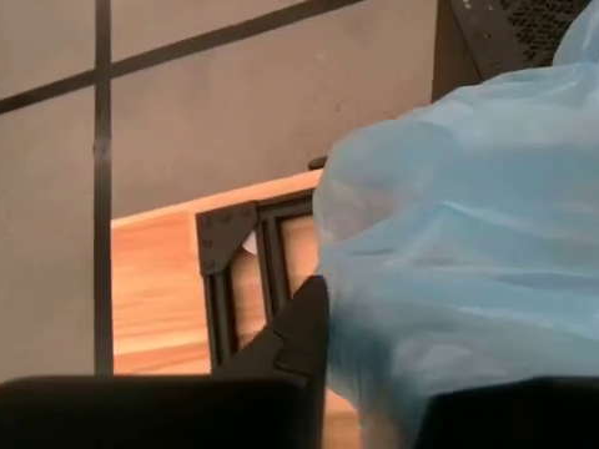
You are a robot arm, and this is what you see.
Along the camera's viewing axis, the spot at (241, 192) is 0.4m out.
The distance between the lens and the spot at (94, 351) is 1.3m.
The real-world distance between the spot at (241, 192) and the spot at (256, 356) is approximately 0.3m.
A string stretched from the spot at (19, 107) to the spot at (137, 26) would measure 0.6m.
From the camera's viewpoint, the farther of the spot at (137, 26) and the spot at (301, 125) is the spot at (137, 26).
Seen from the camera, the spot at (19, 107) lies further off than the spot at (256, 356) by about 1.6m.
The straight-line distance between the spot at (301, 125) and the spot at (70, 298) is 0.9m.
